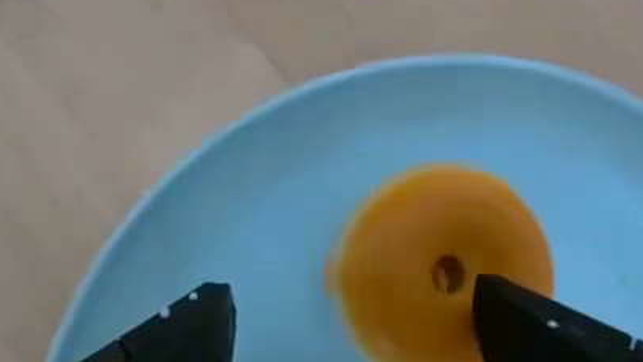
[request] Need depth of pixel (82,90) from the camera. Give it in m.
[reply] 0.127 m
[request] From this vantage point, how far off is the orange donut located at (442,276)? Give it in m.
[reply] 0.113 m
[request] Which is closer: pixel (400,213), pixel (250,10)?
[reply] pixel (400,213)
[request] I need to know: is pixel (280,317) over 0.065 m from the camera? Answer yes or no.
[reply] yes
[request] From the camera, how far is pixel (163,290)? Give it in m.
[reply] 0.114 m
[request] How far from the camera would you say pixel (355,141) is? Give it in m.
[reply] 0.123 m
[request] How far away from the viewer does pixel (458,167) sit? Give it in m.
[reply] 0.120 m
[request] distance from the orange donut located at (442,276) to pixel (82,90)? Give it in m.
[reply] 0.097 m
